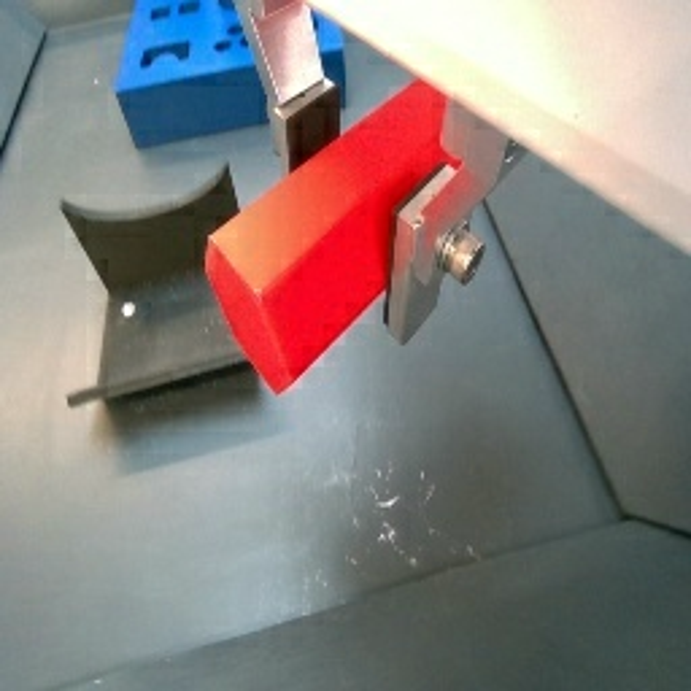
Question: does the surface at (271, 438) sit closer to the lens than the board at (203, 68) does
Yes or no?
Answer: Yes

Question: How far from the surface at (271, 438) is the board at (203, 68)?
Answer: 29.7 centimeters

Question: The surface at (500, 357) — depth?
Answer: 30.2 centimeters

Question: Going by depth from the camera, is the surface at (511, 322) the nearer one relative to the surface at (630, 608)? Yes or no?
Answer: No

